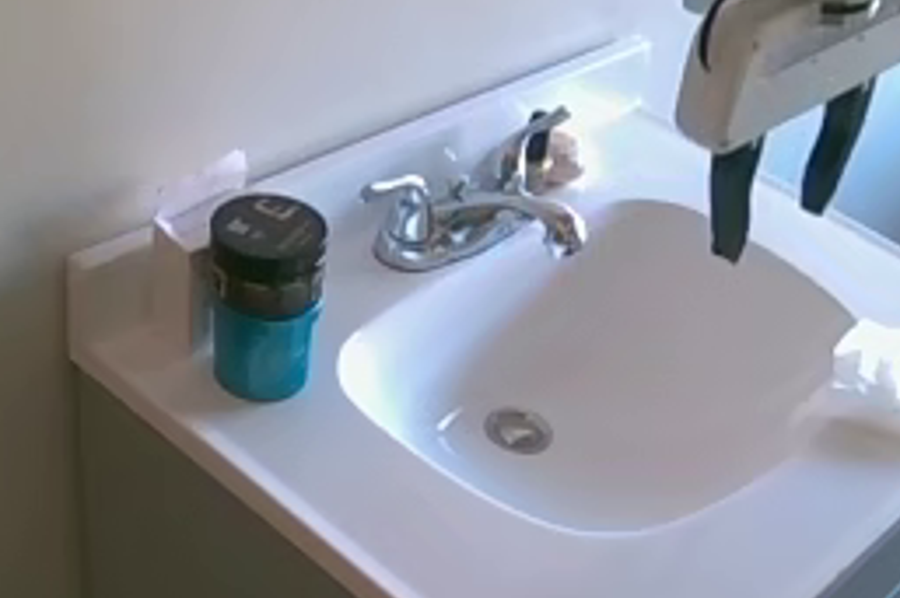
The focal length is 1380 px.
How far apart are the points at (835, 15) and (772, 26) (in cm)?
4.8
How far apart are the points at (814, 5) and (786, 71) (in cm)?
3.7
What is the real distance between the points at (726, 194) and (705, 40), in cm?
12.3
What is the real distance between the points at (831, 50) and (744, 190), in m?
0.091
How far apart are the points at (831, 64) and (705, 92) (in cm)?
9.6
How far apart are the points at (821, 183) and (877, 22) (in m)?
0.116
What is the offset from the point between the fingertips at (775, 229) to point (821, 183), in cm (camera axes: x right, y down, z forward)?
3.1, -3.0, 0.5
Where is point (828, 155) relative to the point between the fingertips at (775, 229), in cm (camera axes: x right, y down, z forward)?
3.1, -4.5, -0.9
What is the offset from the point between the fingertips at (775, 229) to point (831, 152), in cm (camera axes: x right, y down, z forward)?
3.2, -4.7, -1.2
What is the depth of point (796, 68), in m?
0.771
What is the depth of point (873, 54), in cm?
81.6
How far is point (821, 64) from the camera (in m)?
0.785
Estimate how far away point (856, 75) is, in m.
0.815
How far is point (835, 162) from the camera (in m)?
0.875
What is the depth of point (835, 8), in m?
0.755
